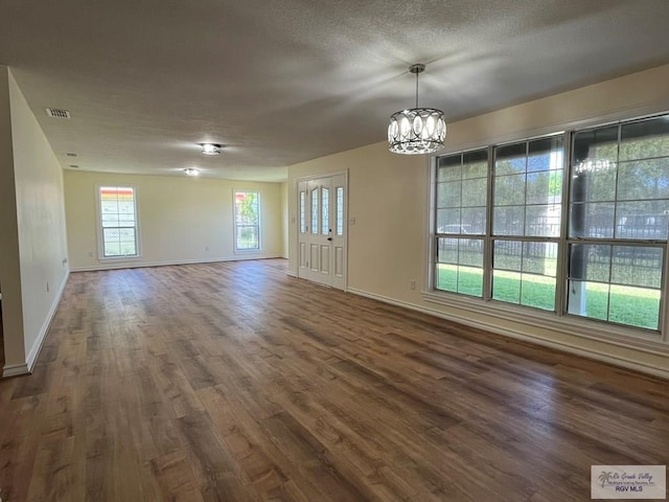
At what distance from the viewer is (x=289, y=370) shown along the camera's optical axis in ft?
9.73

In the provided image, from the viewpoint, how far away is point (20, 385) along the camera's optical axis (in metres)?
2.71

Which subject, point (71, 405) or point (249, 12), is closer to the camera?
point (249, 12)

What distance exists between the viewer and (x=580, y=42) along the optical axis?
92.7 inches

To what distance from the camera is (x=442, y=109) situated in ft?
12.4

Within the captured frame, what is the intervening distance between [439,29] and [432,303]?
325 cm

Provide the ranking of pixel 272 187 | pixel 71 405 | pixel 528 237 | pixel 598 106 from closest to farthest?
1. pixel 71 405
2. pixel 598 106
3. pixel 528 237
4. pixel 272 187

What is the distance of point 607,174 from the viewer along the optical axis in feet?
10.4

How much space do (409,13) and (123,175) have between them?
332 inches

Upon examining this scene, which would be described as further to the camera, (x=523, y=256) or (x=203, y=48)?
(x=523, y=256)

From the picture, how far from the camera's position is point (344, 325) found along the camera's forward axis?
13.9ft

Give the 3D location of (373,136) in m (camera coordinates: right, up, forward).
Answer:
(0.54, 1.57, 4.97)

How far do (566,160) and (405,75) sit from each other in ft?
5.77

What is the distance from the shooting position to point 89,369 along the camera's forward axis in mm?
2980

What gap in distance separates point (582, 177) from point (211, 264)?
831cm

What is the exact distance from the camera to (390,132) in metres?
2.77

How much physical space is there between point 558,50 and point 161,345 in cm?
409

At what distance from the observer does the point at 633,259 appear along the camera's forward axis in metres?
3.06

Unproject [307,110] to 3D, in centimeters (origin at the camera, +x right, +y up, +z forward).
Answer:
(-28, 147, 378)

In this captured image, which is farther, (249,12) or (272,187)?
(272,187)

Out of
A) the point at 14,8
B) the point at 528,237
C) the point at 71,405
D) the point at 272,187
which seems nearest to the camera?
the point at 14,8

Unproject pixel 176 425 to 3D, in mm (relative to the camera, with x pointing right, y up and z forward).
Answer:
(-956, -1051, 2186)

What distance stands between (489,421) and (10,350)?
3587mm
